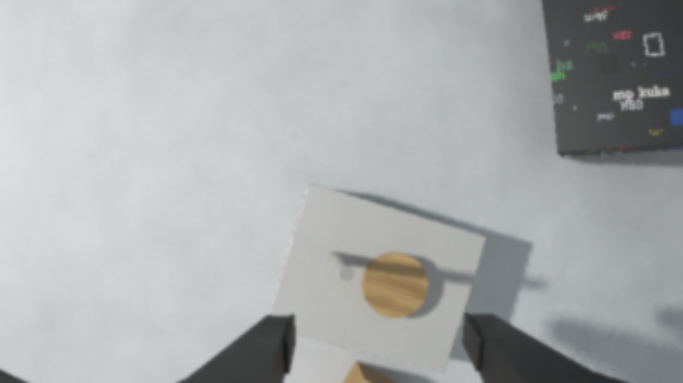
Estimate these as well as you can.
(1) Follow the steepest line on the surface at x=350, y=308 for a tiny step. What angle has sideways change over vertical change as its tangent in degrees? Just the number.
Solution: 90
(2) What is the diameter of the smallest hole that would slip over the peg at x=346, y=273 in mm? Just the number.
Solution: 5
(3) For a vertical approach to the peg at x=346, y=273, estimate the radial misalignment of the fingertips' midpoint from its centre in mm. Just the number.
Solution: 15
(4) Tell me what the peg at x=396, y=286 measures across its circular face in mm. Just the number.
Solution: 28
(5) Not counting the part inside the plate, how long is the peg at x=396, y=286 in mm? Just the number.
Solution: 8
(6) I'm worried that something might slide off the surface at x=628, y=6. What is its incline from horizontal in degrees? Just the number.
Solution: 32
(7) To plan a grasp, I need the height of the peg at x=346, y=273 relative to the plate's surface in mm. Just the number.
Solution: 62
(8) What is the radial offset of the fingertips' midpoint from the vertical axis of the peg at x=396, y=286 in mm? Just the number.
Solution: 19
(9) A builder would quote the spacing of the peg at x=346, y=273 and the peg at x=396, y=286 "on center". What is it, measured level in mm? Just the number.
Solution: 29
